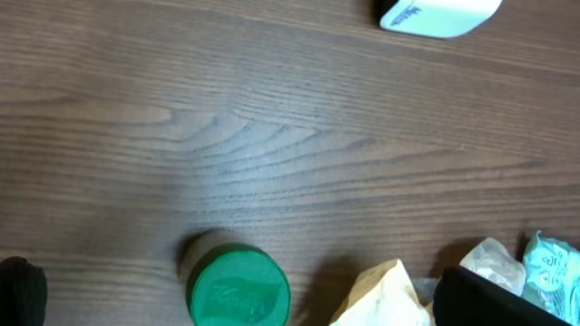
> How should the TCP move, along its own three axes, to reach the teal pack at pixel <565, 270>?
Right: 12.2 inches / down: 8.2 inches / forward: 8.7 inches.
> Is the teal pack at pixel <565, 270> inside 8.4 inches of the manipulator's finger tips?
No.
